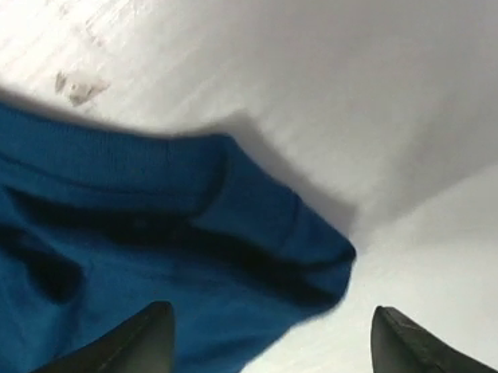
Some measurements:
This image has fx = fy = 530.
Question: How much distance separates the camera from the blue cloth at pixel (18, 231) in cm? Return JSON.
Answer: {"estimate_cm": 16.0}

Question: Sideways adjustment for the blue cloth in cm? Return JSON. Positive means right.
Answer: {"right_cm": -7.7}

